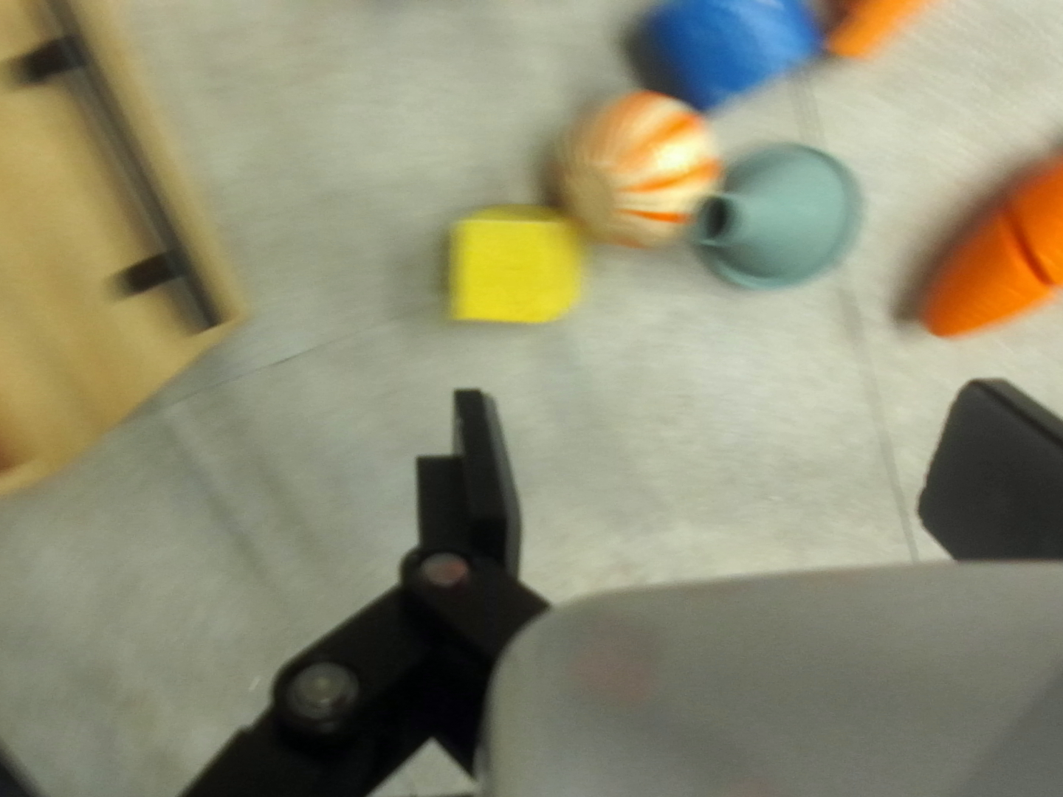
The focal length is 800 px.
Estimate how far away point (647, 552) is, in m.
0.38
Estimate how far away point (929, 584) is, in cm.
8.1
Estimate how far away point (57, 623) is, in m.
0.51
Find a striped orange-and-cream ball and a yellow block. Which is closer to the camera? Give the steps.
Striped orange-and-cream ball: at (642, 170), depth ~ 26.3 cm
Yellow block: at (514, 242), depth ~ 30.4 cm
Compare the depths: 26.3 < 30.4
Answer: striped orange-and-cream ball
